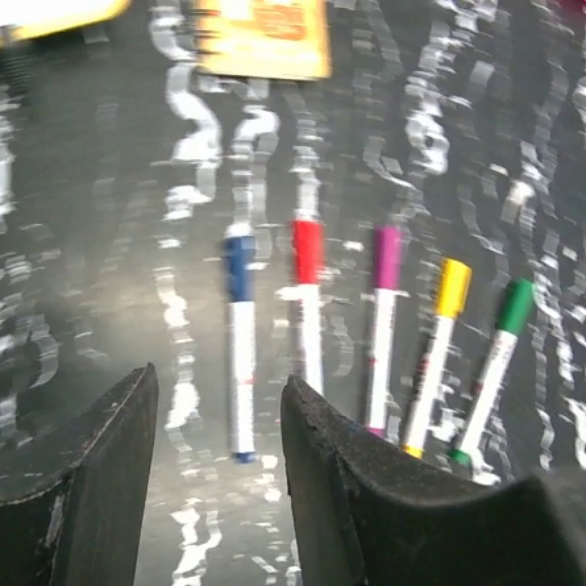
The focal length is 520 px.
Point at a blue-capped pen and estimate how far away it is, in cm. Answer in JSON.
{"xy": [239, 244], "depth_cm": 31.7}
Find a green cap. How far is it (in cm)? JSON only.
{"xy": [519, 290], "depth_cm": 37.7}
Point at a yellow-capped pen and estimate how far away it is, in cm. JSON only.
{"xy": [456, 277], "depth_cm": 35.8}
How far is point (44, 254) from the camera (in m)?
0.296
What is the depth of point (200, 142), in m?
0.321
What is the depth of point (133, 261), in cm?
30.9
